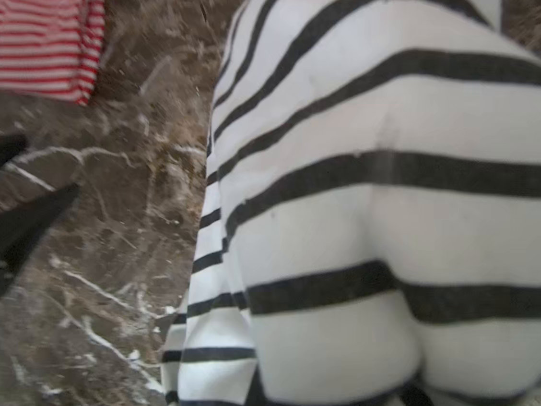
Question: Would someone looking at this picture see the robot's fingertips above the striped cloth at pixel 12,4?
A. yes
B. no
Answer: B

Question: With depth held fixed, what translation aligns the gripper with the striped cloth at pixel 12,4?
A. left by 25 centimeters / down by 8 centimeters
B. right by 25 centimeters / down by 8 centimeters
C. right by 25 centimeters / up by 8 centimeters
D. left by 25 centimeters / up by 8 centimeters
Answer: D

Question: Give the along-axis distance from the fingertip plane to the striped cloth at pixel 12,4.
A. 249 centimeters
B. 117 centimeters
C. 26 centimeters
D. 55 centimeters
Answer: C

